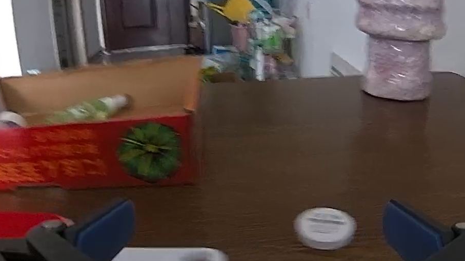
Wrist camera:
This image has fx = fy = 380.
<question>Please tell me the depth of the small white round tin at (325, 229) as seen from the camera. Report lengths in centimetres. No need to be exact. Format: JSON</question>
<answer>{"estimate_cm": 26}</answer>
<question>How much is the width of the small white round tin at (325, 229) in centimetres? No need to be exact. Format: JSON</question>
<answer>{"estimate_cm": 4}</answer>
